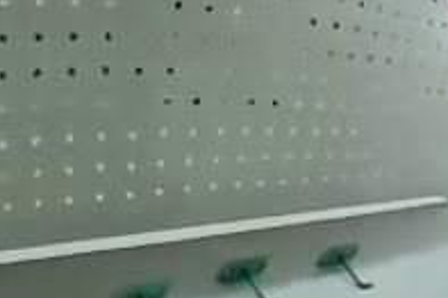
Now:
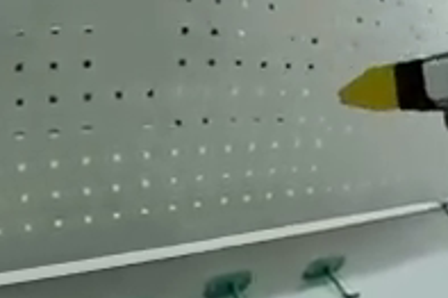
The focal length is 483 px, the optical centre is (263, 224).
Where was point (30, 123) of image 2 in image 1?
[46, 96]
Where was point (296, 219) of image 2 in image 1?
[309, 206]
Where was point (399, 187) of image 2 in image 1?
[410, 178]
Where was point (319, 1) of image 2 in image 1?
out of view
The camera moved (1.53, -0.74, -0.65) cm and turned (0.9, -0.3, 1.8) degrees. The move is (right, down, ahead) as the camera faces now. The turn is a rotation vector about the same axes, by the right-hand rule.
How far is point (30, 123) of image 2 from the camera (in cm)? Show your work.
Match in image 1: (46, 96)
Lens distortion: too large to triangulate
Depth by eye ≈ 32.4 cm
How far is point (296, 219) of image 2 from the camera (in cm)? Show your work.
Match in image 1: (309, 206)
Lens distortion: small
With the camera's turn undone = (309, 206) rotated by (-0.9, 0.3, -1.8) degrees = (311, 212)
Disparity in x = 311 - 296 = 15 px
Pixels from centre = 311 - 263 = 48 px
Depth = (focal length · move right - pixels from centre · move ahead) / disparity = (483 · 1.53 - 48 · (-0.65)) / 15 = (738.99 - (-31.2)) / 15 = 770.19 / 15 = 51.3 cm
